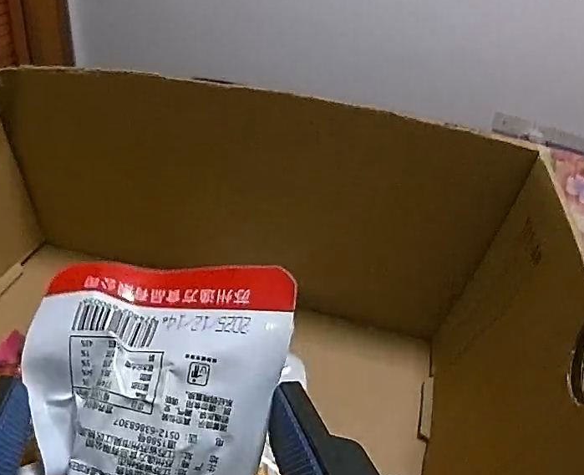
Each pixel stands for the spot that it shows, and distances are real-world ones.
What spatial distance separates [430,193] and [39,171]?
22.3 cm

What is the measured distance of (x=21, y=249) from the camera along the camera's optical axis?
0.291 m

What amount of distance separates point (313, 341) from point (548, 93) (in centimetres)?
186.5

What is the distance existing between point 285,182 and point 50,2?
1.968m

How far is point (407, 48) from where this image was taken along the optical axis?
178.2 cm

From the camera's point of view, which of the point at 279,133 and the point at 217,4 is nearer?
the point at 279,133

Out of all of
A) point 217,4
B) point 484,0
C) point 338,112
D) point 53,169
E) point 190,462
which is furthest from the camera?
point 217,4

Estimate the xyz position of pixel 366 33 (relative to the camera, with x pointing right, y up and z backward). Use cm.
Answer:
(30.6, 73.7, -178.2)

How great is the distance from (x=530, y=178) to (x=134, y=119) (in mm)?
196

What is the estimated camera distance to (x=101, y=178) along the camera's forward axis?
0.903 ft

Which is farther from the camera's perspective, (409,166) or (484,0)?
(484,0)

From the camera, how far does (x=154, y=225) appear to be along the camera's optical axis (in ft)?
0.932

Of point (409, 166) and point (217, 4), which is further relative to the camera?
point (217, 4)

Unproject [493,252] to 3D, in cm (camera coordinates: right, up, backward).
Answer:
(9.8, -0.6, -23.5)

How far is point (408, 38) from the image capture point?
1758 millimetres

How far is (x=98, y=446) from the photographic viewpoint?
10.4 centimetres

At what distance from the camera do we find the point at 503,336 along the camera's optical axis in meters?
0.195

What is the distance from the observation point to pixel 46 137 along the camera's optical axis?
268 mm

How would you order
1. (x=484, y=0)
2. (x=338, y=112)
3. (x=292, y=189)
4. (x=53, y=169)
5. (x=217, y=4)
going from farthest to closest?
(x=217, y=4) > (x=484, y=0) > (x=53, y=169) > (x=292, y=189) > (x=338, y=112)

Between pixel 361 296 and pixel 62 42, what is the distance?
2063mm

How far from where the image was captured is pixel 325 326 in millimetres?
284

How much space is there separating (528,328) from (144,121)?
0.202 m

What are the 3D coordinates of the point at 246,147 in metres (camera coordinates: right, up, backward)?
(-0.022, 0.044, -0.247)
